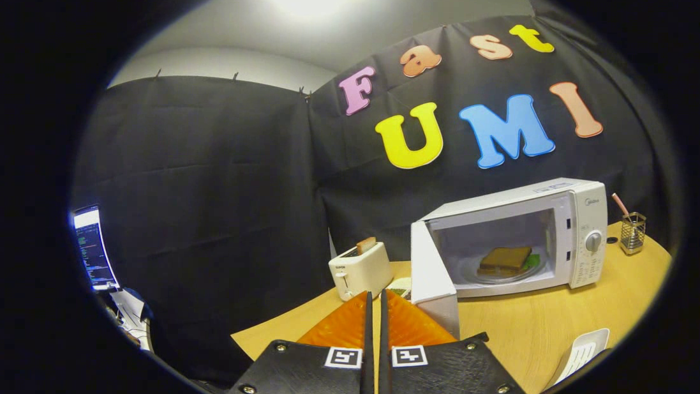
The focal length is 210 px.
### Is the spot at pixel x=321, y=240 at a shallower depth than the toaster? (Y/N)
N

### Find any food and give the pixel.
x=505, y=260

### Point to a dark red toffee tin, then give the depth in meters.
No dark red toffee tin in view, so I can't say.

